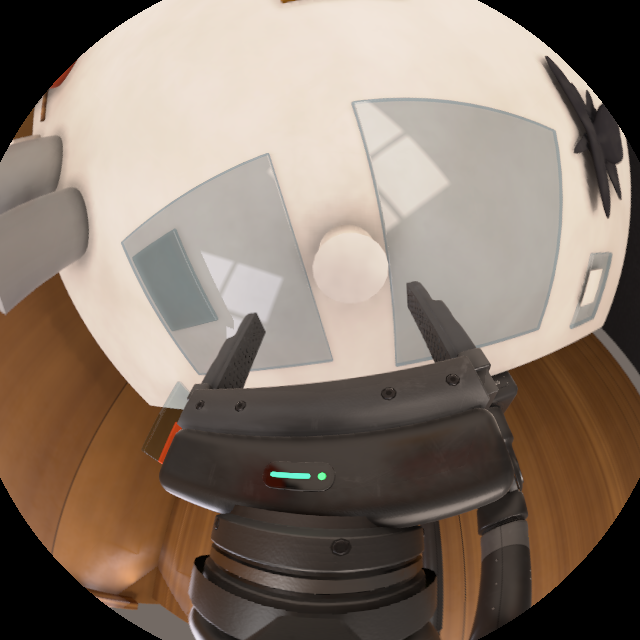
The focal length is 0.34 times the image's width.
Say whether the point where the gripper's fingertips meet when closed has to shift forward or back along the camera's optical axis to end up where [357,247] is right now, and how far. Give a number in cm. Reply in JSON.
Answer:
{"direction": "forward", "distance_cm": 4.9}

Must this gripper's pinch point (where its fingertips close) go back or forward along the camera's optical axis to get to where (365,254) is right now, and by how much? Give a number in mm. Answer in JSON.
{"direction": "forward", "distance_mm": 53}

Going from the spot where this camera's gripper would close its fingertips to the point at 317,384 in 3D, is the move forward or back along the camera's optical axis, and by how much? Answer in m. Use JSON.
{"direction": "back", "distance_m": 0.085}

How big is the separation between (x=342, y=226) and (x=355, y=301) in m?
0.093

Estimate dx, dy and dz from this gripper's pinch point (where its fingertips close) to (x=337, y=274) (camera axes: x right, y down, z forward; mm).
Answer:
(11, -40, 67)

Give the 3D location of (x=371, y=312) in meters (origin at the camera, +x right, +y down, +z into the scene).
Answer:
(0.078, -0.011, 0.321)

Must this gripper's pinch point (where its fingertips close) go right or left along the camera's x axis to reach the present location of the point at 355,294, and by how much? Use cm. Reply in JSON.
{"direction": "right", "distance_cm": 3.1}

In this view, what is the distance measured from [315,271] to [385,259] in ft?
0.243

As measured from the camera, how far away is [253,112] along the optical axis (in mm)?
166

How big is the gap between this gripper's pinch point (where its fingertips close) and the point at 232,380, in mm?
83

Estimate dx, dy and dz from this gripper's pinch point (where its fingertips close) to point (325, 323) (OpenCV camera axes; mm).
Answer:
(1, 14, 183)

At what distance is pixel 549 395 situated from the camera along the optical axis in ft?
2.035

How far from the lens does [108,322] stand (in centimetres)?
38.0

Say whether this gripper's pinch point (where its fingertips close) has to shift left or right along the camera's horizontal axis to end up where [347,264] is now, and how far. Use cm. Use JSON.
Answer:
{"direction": "right", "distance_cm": 2.0}

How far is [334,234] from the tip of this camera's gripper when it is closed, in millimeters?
104

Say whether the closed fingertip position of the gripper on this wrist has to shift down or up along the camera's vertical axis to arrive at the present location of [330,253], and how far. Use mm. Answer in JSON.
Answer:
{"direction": "up", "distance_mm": 59}

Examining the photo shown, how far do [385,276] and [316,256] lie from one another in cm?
7.6

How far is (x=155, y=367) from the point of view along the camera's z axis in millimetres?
455

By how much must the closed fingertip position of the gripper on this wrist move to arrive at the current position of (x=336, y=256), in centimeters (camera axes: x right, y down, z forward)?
(0.9, -5.6, 5.6)

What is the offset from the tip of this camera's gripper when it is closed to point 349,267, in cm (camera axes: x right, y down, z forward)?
(2.3, -4.6, 6.2)
